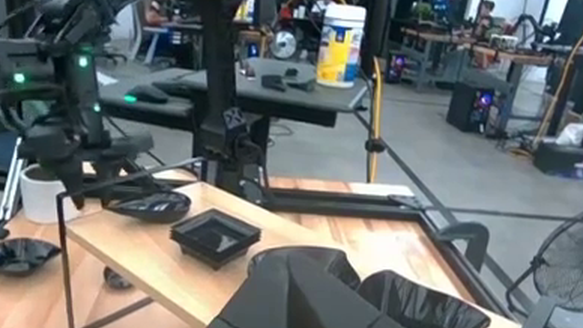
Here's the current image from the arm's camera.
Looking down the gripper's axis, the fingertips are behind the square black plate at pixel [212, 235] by 31.9 centimetres.
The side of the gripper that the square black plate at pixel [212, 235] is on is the left.
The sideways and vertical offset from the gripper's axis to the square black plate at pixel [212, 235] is 3.8 centimetres to the left and 14.4 centimetres down.
